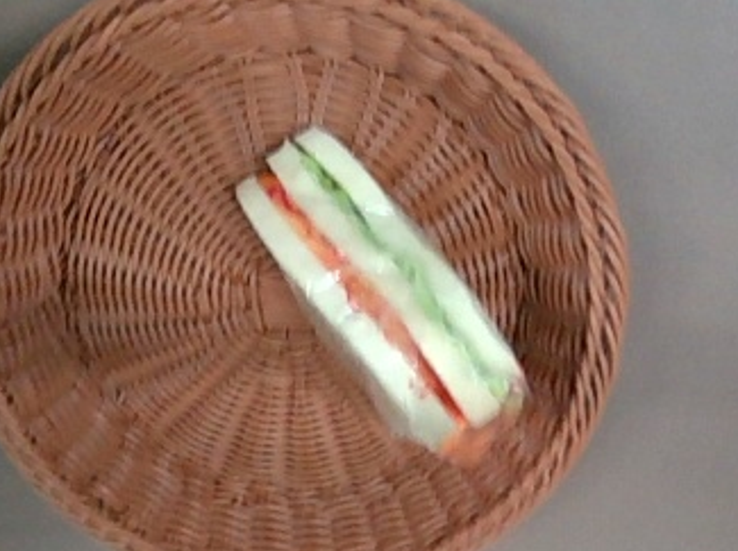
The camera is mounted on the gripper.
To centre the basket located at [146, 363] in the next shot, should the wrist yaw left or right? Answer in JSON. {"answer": "left"}
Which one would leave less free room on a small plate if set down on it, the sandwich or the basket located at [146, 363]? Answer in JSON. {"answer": "the basket"}
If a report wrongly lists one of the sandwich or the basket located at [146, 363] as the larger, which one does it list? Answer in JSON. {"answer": "the sandwich"}
